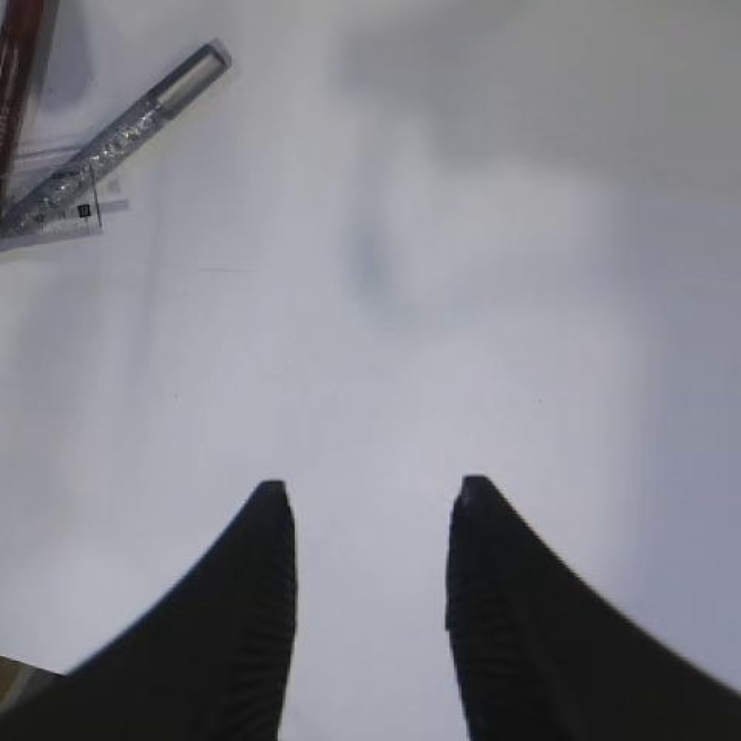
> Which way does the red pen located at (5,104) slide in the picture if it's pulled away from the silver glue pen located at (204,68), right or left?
left
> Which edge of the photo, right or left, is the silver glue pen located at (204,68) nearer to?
left
